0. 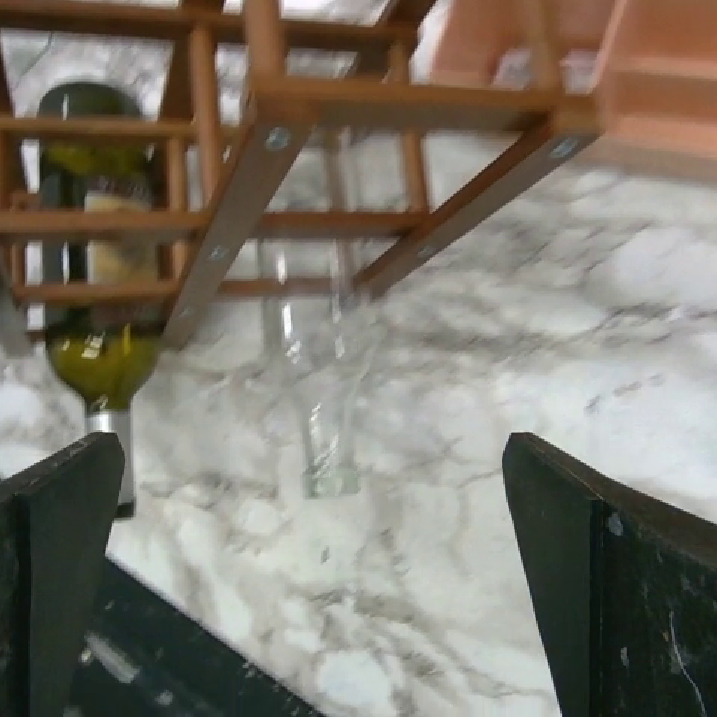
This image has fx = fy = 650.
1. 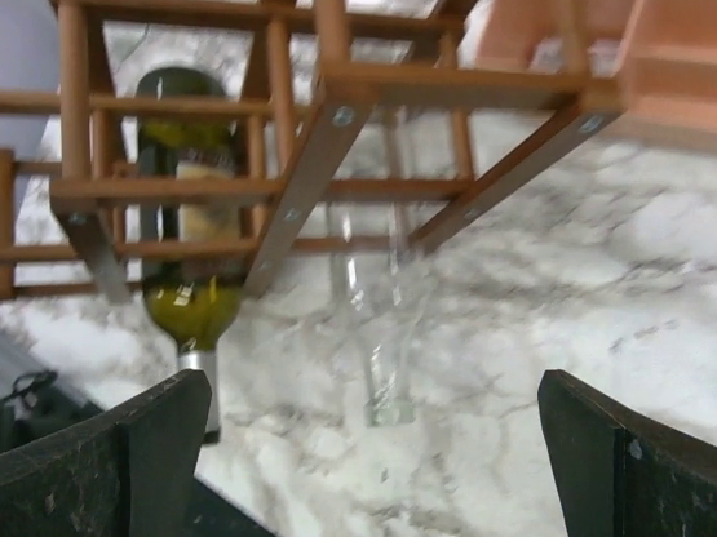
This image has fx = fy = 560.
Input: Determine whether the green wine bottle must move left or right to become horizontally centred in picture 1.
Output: Right
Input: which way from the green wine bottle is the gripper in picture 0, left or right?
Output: Right
